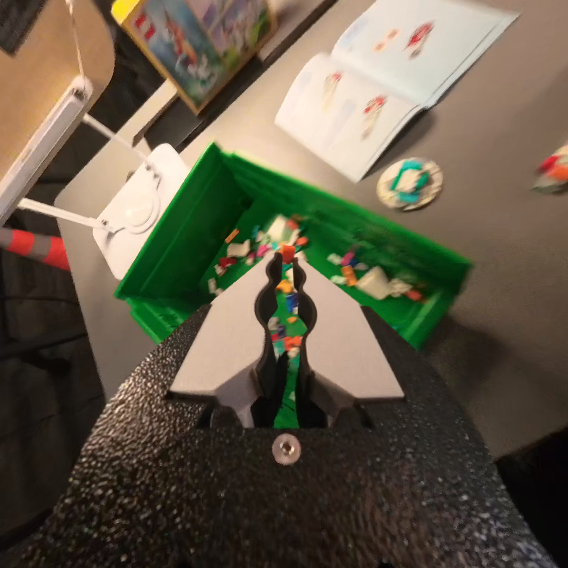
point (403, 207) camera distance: 279 mm
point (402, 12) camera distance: 322 mm
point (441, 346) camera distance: 248 mm
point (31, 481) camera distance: 1453 mm
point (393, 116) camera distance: 282 mm
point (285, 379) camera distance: 282 mm
